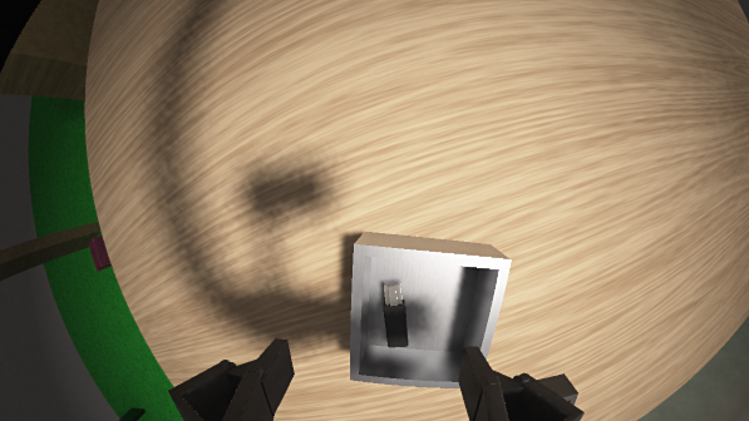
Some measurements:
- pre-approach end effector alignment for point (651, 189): 248 mm right, 99 mm up
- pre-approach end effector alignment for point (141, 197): 249 mm left, 94 mm up
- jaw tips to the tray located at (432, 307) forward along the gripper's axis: 72 mm
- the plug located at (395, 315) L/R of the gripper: right
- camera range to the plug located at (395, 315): 189 mm
